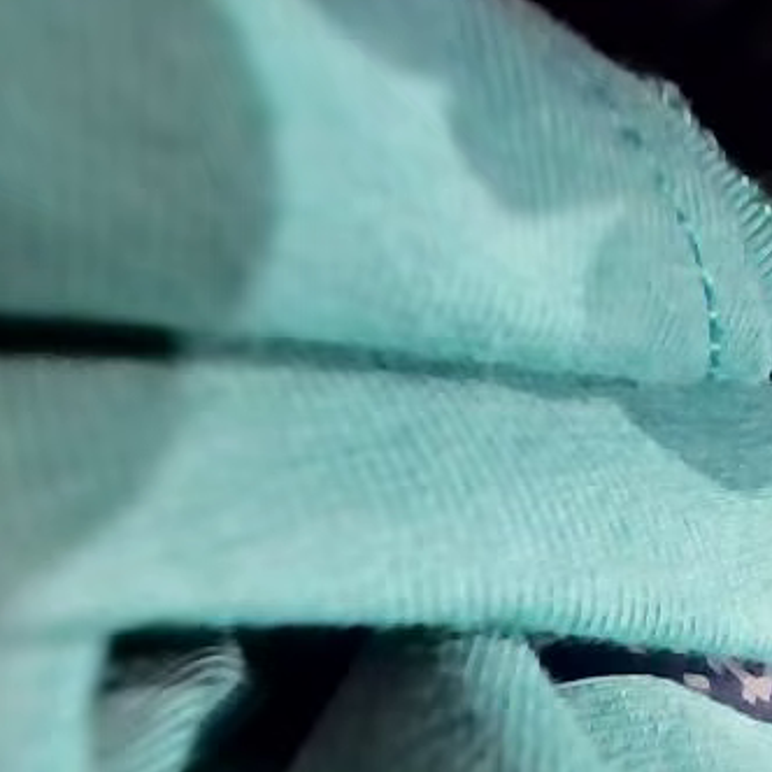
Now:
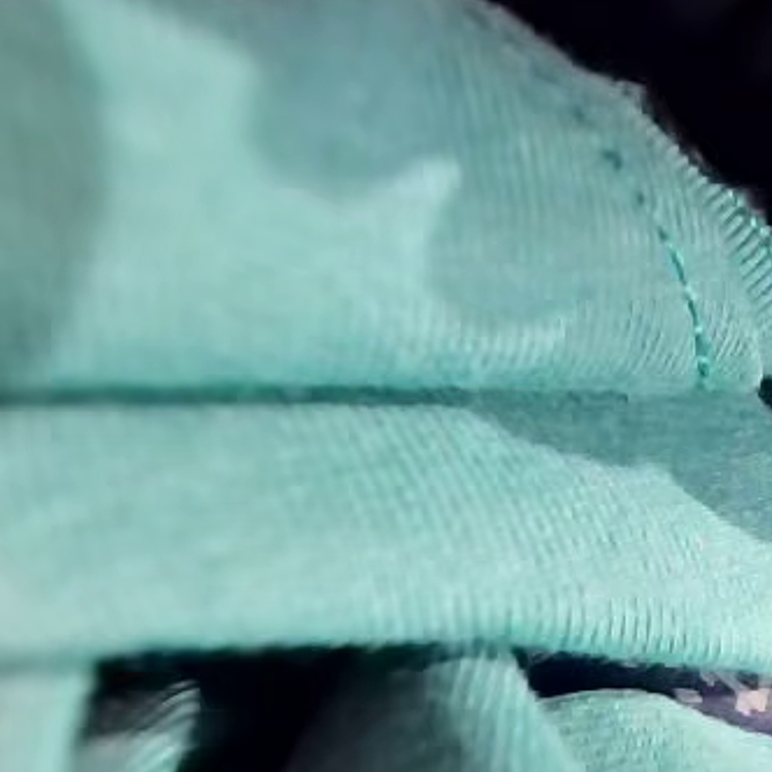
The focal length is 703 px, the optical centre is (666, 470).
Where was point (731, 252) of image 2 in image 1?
moved
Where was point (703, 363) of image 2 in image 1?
moved
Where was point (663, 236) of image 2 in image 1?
moved
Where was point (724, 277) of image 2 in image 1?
moved
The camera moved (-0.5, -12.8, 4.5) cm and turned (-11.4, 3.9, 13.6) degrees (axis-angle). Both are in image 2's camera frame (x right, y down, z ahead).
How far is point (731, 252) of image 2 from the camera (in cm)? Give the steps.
Match in image 1: it moved, so can't triangulate
Depth ≈ 6.0 cm
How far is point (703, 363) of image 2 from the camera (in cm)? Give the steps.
Match in image 1: it moved, so can't triangulate
Depth ≈ 5.9 cm
